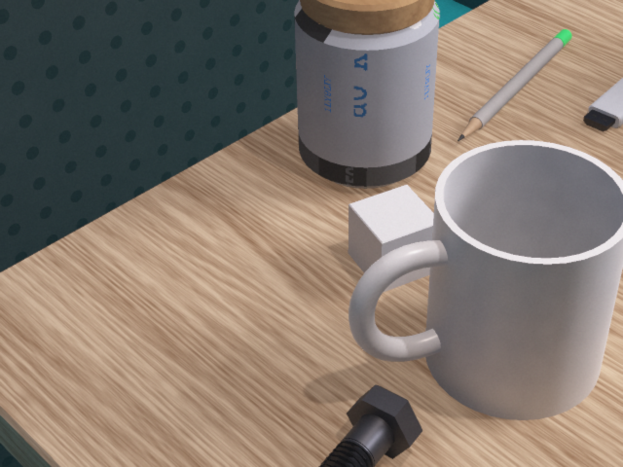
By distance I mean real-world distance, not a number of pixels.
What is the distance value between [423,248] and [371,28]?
128mm

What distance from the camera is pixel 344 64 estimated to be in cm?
51.0

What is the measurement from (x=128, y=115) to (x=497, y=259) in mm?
507

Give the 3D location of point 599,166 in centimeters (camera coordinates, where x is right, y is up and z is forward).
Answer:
(11.0, 2.6, 43.5)

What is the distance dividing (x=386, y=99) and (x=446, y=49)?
5.95 inches

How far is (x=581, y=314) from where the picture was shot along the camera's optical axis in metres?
0.415

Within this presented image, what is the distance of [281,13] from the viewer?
0.920 meters

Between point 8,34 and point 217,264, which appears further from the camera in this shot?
point 8,34

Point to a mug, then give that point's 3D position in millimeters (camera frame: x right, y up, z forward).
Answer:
(503, 303), at (69, -25, 410)

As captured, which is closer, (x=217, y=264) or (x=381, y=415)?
(x=381, y=415)

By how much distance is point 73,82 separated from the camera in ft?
2.625

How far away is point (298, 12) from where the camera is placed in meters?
0.526

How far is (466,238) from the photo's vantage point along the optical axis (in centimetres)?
40.5

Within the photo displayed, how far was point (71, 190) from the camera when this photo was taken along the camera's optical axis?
848 millimetres

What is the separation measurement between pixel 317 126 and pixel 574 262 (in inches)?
7.17

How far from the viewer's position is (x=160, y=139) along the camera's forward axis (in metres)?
0.889

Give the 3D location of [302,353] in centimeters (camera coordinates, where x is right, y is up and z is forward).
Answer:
(-0.4, -5.1, 47.8)
